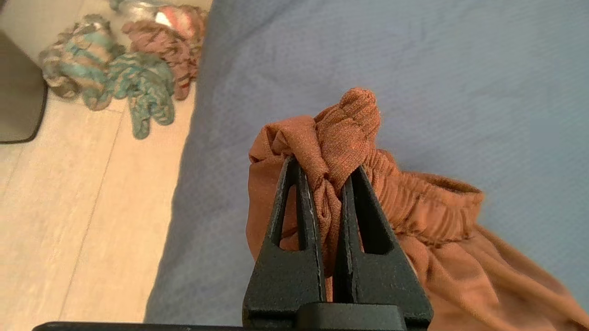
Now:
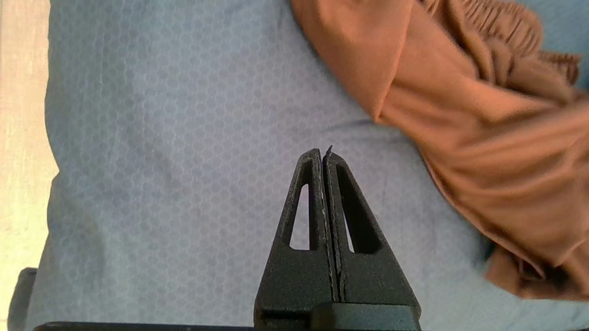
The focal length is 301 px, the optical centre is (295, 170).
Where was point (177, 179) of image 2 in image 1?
out of view
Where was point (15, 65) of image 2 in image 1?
[96, 250]
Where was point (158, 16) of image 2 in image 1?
out of view
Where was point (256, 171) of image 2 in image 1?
out of view
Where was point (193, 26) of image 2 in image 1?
out of view
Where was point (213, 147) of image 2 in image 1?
out of view
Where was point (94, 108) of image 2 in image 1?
out of view
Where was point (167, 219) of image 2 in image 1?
out of view
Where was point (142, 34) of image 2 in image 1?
out of view
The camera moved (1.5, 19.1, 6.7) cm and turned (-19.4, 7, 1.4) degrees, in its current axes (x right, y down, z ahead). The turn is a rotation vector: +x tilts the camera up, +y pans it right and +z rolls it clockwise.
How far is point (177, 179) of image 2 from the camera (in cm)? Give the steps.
Same point in image 1: out of view, so can't triangulate
Estimated depth ≈ 20.1 cm
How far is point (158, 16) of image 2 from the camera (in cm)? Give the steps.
Same point in image 1: out of view, so can't triangulate
Estimated depth ≈ 19.2 cm
